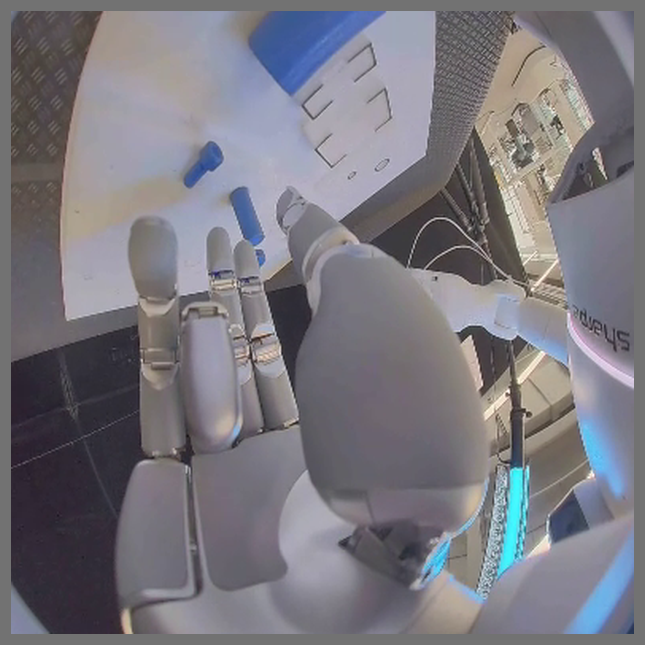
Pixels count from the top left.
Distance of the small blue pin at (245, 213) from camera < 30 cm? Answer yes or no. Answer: Yes.
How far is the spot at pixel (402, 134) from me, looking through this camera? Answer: About 21.3 cm from the camera.
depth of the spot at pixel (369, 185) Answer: Depth: 29.8 cm.
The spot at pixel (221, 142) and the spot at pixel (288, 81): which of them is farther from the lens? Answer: The spot at pixel (221, 142), it's more distant.
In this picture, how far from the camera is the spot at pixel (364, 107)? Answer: It's roughly 12.7 cm from the lens.
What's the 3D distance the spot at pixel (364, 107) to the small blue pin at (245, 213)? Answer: Roughly 11.5 cm.
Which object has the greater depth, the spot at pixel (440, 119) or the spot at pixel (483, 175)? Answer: Looks like the spot at pixel (483, 175).
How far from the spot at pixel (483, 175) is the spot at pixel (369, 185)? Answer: About 135.4 cm apart.
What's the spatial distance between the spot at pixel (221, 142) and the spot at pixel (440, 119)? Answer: I get 28.7 cm.
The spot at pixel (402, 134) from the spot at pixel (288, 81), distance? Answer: Around 20.8 cm.
